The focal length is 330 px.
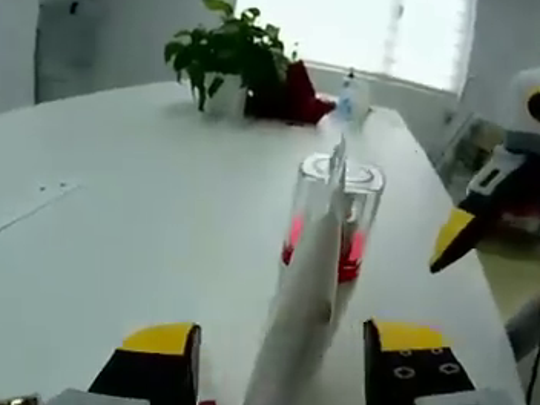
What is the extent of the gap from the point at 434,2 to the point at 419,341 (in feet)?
8.340

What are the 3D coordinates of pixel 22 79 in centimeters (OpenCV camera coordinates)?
(-213.3, -99.2, 202.6)

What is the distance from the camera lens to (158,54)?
2.410 m

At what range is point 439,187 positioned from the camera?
64.1 cm

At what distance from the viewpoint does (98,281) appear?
0.890 feet

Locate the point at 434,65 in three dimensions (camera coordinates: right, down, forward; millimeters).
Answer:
(1208, -981, 1998)

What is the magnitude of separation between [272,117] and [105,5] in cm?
251.0

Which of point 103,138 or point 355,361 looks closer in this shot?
point 355,361

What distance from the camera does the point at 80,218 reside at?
0.355 meters

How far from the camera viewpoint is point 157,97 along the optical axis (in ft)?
3.565

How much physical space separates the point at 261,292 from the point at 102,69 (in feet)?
9.953

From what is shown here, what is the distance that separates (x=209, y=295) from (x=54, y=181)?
0.324 meters

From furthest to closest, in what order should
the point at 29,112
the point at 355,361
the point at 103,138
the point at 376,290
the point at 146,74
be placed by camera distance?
the point at 146,74 → the point at 29,112 → the point at 103,138 → the point at 376,290 → the point at 355,361

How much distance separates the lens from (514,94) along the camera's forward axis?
0.595 feet

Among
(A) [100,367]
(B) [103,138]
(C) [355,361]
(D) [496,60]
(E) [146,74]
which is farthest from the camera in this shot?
(E) [146,74]

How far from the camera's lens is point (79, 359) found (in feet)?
0.631

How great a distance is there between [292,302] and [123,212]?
1.173 feet

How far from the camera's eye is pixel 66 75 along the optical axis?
8.610 ft

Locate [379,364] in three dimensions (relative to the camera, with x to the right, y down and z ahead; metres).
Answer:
(0.030, 0.046, 0.079)

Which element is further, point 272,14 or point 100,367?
point 272,14

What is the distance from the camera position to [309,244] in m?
0.077

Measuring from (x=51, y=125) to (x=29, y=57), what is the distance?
228.1 centimetres

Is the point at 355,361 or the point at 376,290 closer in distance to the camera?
the point at 355,361
